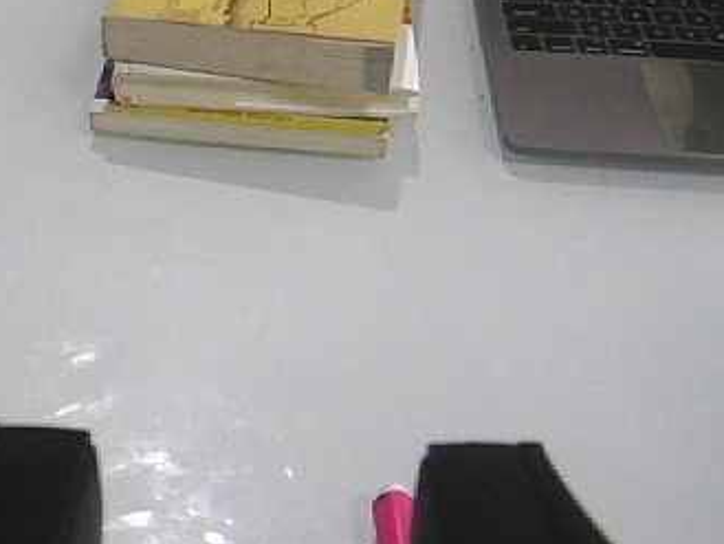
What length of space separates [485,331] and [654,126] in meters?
0.181

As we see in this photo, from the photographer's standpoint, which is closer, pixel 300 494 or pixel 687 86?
pixel 300 494

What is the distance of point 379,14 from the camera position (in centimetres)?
53.2

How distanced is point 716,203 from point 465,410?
199 mm

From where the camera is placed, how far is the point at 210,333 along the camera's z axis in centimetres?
46.1

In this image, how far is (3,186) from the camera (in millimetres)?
515

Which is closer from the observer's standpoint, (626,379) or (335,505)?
(335,505)

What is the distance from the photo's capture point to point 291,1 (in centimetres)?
53.6

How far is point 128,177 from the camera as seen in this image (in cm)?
53.0

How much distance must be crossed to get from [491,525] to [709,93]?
1.836 feet

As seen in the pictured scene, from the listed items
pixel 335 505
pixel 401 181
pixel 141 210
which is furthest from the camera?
pixel 401 181

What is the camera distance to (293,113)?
21.70 inches

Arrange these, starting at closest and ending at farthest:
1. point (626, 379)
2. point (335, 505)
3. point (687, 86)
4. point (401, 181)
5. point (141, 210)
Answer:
point (335, 505) < point (626, 379) < point (141, 210) < point (401, 181) < point (687, 86)

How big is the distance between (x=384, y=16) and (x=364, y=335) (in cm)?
16.4

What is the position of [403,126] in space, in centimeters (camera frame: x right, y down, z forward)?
(2.2, -7.8, 58.4)

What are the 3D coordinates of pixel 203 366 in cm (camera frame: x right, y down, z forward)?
(-6.6, 4.0, 44.8)

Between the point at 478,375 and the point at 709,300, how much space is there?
12.2cm

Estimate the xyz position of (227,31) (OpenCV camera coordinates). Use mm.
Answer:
(-65, -116, 518)

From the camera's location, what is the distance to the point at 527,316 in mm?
489

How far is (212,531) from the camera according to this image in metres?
0.392

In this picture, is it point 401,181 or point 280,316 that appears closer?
point 280,316

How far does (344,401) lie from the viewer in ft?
1.453

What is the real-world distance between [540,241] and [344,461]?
165 millimetres
